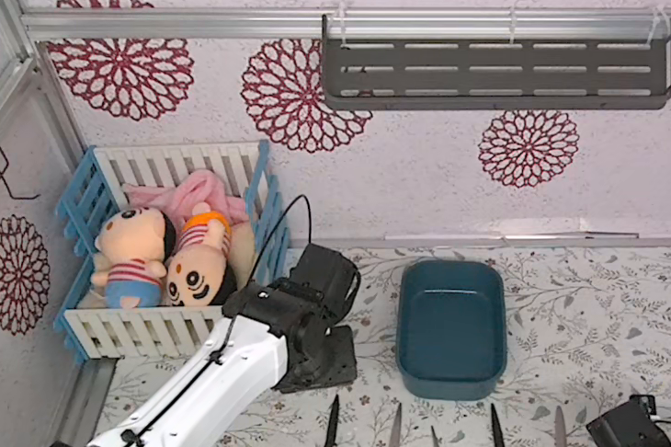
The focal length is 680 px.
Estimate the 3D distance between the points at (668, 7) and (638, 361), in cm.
51.9
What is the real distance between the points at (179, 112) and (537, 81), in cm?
55.7
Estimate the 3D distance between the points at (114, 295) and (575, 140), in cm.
77.8
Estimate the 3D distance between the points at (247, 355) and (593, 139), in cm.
80.1
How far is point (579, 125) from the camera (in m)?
1.132
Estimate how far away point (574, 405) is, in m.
1.024
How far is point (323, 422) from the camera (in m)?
1.008
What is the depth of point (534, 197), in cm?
123.8
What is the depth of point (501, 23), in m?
0.947
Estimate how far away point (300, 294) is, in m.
0.689
